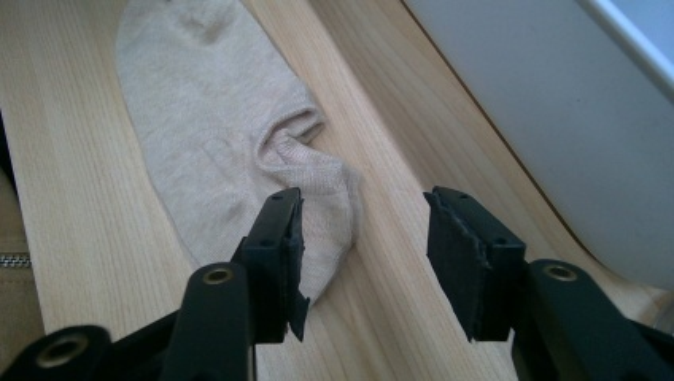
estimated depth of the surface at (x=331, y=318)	14.3 cm.
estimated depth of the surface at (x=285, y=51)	18.5 cm.
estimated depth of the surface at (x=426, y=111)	16.9 cm.
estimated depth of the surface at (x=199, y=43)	19.0 cm.
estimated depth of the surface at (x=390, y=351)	13.8 cm.
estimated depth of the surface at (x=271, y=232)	7.9 cm.
